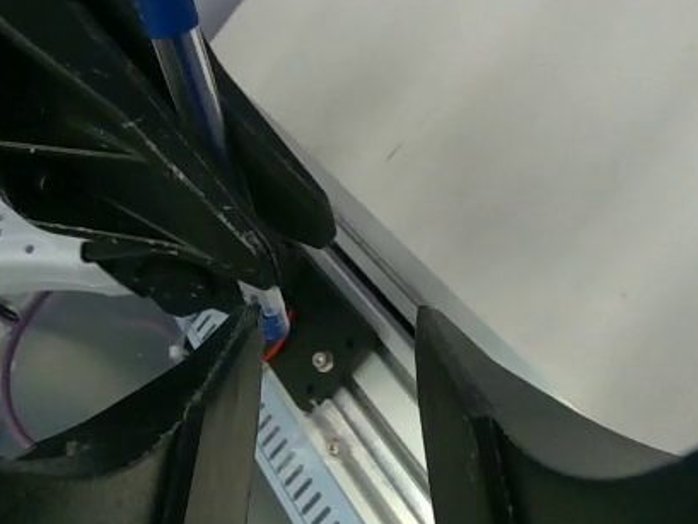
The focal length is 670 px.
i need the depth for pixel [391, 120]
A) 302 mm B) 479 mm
B)
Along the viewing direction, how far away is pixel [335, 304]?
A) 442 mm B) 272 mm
A)
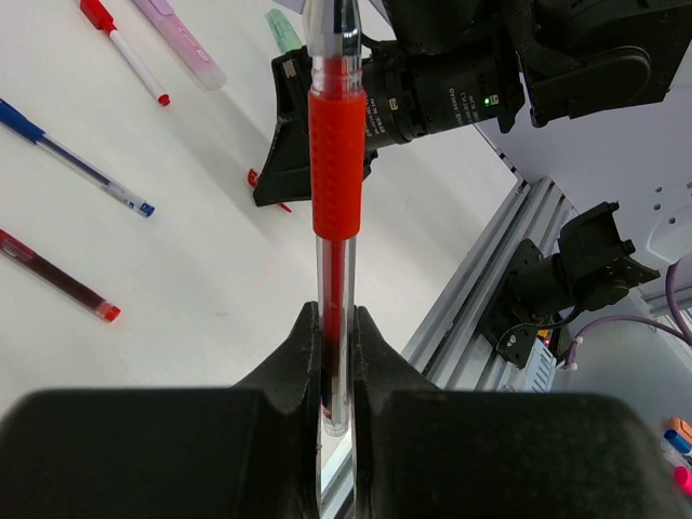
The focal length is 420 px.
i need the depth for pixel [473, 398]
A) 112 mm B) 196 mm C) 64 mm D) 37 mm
D)
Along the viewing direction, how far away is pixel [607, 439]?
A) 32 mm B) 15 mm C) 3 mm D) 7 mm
A)
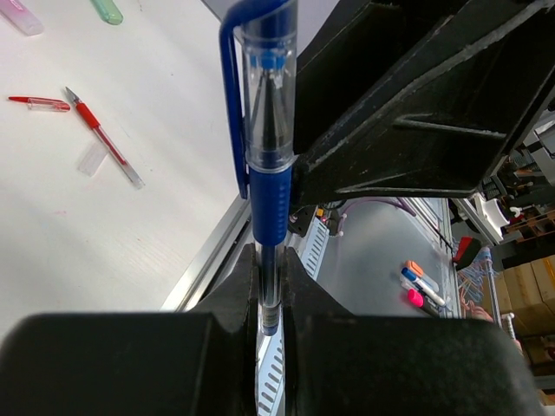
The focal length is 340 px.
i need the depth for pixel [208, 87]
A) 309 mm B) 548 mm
B)
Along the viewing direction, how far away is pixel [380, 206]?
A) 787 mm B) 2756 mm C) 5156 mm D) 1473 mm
A)
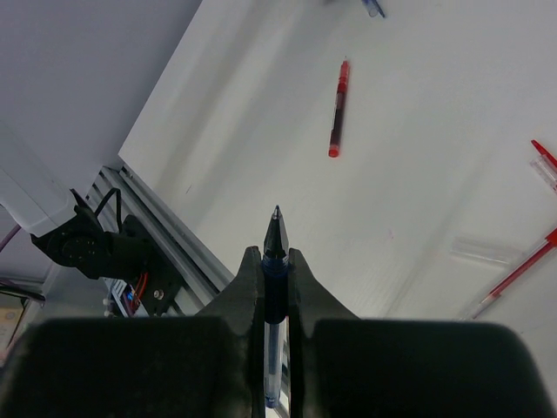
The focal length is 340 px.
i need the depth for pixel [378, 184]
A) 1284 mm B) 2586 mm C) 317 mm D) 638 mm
C)
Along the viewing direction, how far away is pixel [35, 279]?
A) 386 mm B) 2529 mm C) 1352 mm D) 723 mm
D)
